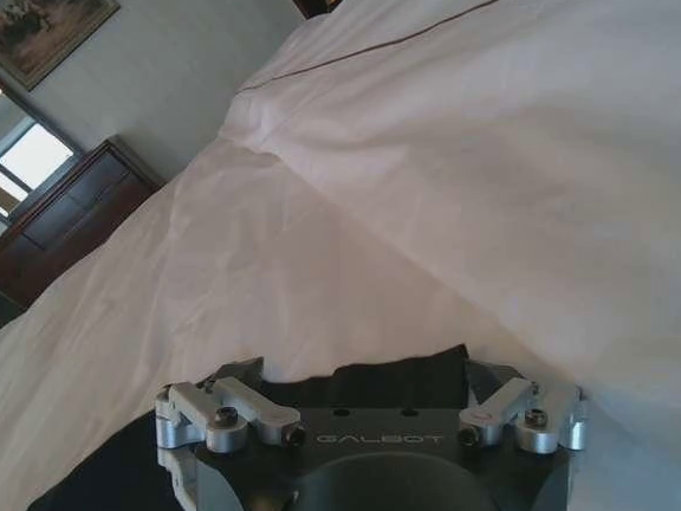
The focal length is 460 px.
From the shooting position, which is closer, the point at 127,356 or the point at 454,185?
the point at 454,185

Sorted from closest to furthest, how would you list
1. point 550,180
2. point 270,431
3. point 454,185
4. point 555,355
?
point 270,431
point 555,355
point 550,180
point 454,185

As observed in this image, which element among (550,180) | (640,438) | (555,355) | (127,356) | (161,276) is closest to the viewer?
(640,438)

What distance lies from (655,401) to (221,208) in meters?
0.663

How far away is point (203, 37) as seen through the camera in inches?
124.85

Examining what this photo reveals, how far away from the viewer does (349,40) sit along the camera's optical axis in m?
0.573

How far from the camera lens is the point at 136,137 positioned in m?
3.221

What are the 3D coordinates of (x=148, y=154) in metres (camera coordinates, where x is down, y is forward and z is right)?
(-0.713, 3.277, -1.359)

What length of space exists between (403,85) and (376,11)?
27.4 cm

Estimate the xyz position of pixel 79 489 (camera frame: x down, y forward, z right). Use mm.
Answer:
(176, 344, -197)

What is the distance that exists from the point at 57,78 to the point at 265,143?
2.936 m

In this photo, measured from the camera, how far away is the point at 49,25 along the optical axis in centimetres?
287.5

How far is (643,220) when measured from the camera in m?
0.154

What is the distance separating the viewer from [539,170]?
200mm

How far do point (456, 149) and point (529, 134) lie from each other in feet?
0.147

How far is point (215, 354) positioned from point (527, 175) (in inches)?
11.65

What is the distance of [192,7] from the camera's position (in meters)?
3.099

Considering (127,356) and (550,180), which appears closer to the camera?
(550,180)

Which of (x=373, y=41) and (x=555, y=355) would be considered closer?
(x=555, y=355)

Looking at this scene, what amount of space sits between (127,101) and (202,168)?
2.482m

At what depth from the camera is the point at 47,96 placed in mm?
2981

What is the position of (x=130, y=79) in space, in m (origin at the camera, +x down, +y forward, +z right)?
(-1.176, 3.105, -1.406)

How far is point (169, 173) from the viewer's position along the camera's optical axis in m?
3.349
